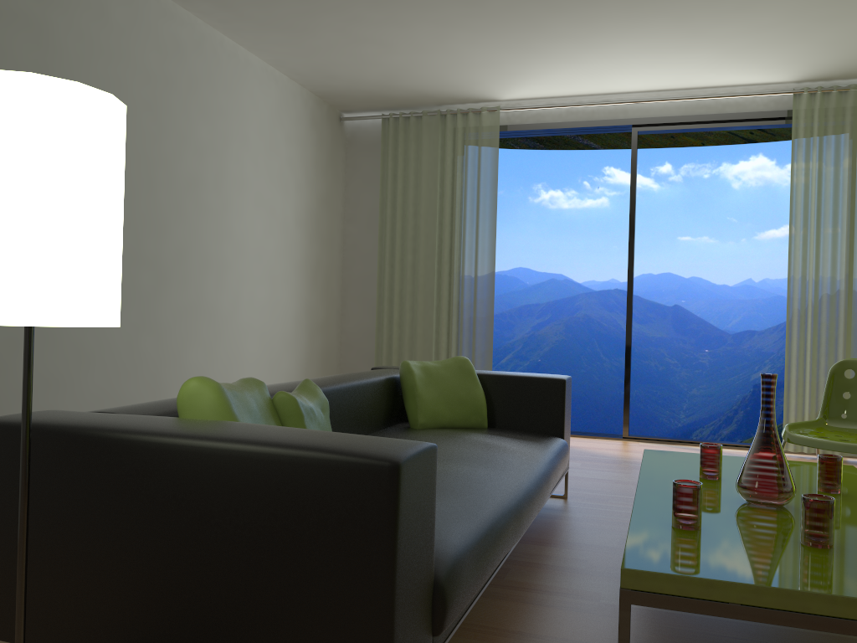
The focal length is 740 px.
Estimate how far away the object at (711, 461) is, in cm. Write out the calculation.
Endpoints: (711, 442), (711, 480)
Actual span ≈ 13.5 cm
Span in the image = 480 − 442 = 38 px
Depth = focal length × actual span / span in the image = 740 × 13.5 / 38 = 262.9 cm
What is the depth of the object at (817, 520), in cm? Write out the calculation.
Endpoints: (818, 493), (817, 548)
Actual span ≈ 13.7 cm
Span in the image = √((818 − 817)² + (548 − 493)²) = 55 px
Depth = focal length × actual span / span in the image = 740 × 13.7 / 55 = 184.3 cm
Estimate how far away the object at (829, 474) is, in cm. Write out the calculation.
Endpoints: (829, 453), (829, 494)
Actual span ≈ 13.5 cm
Span in the image = 494 − 453 = 41 px
Depth = focal length × actual span / span in the image = 740 × 13.5 / 41 = 243.7 cm
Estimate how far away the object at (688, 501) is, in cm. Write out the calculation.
Endpoints: (687, 479), (686, 530)
Actual span ≈ 13.6 cm
Span in the image = √((687 − 686)² + (530 − 479)²) = 51 px
Depth = focal length × actual span / span in the image = 740 × 13.6 / 51 = 197.3 cm
